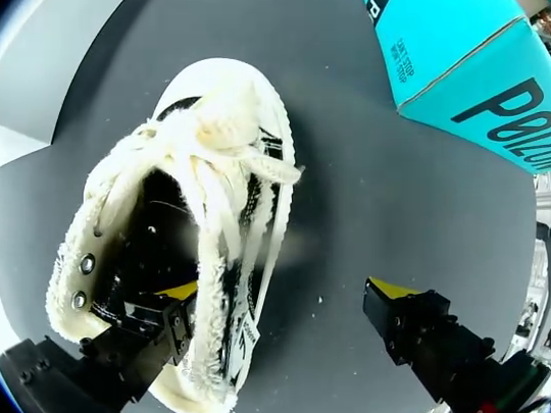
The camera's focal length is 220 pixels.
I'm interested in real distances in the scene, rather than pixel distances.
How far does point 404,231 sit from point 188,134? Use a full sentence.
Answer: distance from point 188,134 to point 404,231 is roughly 0.170 meters
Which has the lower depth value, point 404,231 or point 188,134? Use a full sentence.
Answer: Weighing point 404,231 against point 188,134 for camera distance, the nearer is point 188,134.
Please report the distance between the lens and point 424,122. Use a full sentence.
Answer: The range from the camera to point 424,122 is 0.160 meters.
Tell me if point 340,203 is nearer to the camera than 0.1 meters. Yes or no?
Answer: No.
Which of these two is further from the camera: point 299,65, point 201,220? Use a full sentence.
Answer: As for point 299,65 and point 201,220, the farther away is point 299,65.
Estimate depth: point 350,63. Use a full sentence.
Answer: The estimated depth of point 350,63 from the camera is 0.162 meters.
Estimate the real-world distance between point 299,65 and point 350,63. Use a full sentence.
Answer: A straight line from point 299,65 to point 350,63 would be 0.051 meters long.
